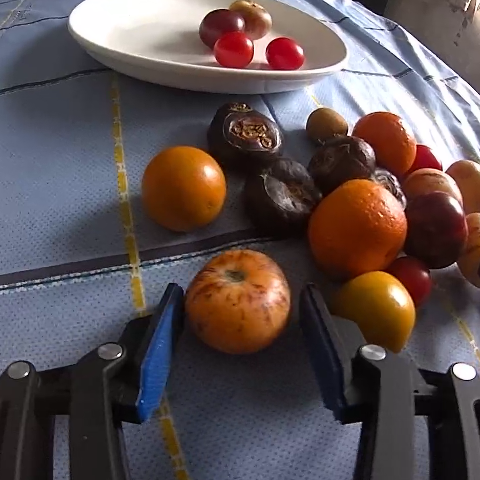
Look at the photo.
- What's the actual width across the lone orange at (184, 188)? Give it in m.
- Roughly 0.037m
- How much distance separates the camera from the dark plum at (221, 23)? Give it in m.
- Roughly 0.226m
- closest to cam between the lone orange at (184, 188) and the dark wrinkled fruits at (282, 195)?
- The lone orange
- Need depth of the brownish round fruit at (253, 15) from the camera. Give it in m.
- Roughly 0.249m
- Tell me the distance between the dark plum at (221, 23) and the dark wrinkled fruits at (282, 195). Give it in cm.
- Roughly 17.2cm
